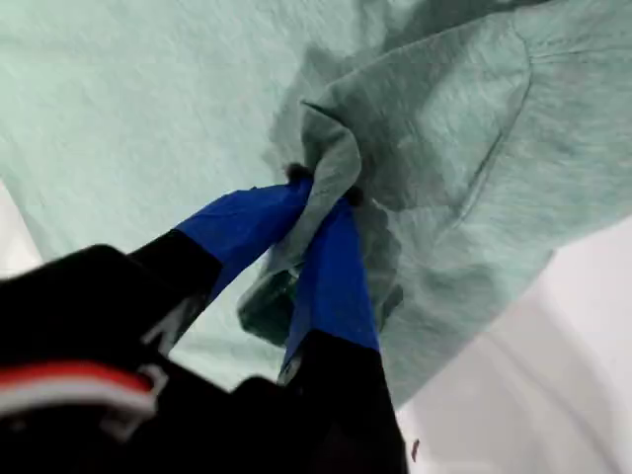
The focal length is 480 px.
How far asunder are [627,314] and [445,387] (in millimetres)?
80

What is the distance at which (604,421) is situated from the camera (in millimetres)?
193

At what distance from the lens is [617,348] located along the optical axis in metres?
0.18

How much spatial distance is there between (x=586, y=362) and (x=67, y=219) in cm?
29.6

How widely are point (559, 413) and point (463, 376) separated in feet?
0.13

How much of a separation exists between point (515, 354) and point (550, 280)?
0.04 meters

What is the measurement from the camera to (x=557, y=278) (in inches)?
7.06

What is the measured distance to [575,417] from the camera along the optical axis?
19.8 centimetres

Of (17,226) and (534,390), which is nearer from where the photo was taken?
(534,390)

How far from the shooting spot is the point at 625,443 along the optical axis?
0.19 m

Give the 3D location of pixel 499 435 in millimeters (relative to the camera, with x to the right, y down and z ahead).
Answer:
(83, 88, 217)

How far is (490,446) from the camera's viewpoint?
0.725 feet

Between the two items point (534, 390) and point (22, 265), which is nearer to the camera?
point (534, 390)

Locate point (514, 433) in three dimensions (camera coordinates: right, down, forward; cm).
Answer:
(8.8, 8.6, 21.3)

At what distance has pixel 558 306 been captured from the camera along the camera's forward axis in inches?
7.24

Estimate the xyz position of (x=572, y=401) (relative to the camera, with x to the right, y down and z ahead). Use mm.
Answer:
(104, 66, 196)

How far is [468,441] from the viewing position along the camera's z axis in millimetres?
226

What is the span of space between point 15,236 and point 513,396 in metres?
0.34

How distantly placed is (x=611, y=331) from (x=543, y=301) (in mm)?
25

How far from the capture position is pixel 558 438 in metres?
0.20
